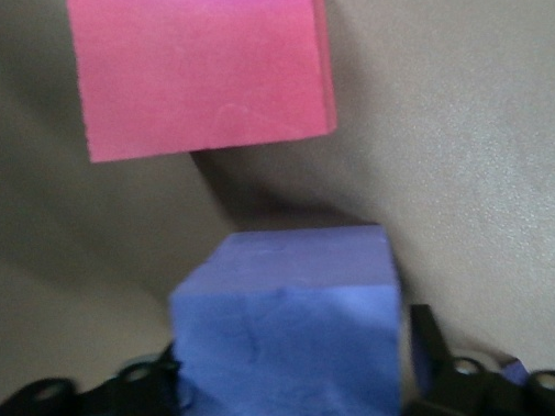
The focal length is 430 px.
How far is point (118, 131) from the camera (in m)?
0.102
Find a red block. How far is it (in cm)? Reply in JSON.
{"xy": [197, 8], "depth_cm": 9.8}
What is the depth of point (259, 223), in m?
0.165
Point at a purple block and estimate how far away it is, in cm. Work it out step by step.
Position in the image: (287, 321)
Edge pixels: (174, 325), (399, 325)
Apparent size = 399 - 174 = 225 px
Real size ≈ 5.7 cm
Distance from the camera = focal length · real size / apparent size = 430 · 5.7 / 225 = 10.9 cm
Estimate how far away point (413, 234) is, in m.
0.165
